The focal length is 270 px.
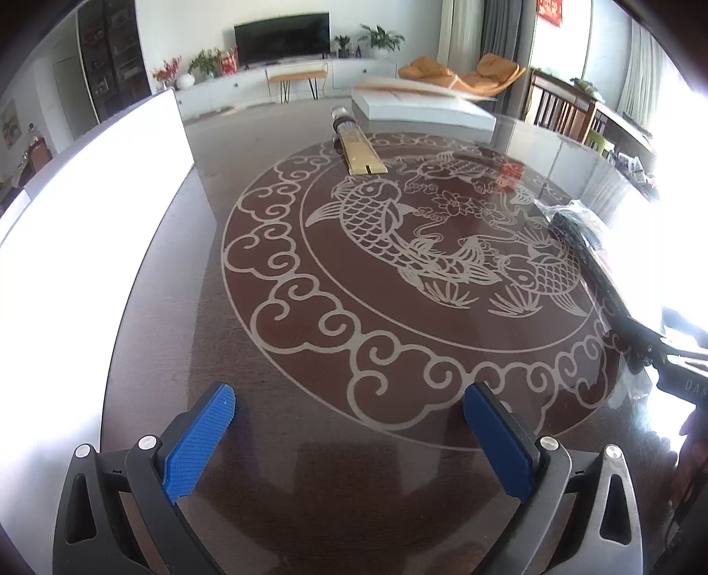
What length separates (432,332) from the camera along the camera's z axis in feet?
0.427

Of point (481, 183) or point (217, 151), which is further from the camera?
point (217, 151)

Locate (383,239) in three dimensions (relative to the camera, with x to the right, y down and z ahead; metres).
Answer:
(0.022, -0.043, 0.166)

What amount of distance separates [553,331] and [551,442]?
0.094 meters

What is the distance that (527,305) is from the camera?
139 millimetres

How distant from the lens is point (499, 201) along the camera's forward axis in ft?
0.648

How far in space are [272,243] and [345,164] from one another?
0.375 ft

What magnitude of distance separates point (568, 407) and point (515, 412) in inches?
1.52

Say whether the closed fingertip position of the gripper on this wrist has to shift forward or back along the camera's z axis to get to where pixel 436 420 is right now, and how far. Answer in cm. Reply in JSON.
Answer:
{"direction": "back", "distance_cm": 2.4}

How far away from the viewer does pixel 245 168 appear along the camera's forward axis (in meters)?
0.225

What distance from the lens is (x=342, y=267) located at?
0.501ft

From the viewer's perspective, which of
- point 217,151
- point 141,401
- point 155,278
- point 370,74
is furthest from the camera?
point 370,74

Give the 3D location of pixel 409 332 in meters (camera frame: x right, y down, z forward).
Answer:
(0.030, 0.012, 0.130)

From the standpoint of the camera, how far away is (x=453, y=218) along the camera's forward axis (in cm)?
18.0

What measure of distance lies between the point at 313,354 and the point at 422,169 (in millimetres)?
194

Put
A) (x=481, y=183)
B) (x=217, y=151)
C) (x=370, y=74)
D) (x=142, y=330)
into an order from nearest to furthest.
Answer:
1. (x=142, y=330)
2. (x=481, y=183)
3. (x=217, y=151)
4. (x=370, y=74)

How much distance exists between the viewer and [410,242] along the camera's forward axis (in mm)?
165

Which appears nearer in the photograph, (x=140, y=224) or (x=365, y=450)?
(x=365, y=450)

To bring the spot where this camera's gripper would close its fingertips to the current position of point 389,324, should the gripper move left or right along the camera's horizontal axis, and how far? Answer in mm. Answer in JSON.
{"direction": "right", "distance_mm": 21}

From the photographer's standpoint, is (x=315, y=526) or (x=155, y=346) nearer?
(x=315, y=526)

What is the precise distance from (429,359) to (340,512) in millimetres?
79

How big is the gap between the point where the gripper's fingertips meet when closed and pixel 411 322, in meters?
0.042

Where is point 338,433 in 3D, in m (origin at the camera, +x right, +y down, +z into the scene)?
(-0.004, 0.052, 0.105)

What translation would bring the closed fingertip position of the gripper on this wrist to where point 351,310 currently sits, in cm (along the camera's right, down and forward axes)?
(0.2, -3.3, 0.7)

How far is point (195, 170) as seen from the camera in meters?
0.234

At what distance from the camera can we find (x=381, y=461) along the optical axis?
9.8cm

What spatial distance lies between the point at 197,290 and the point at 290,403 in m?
0.089
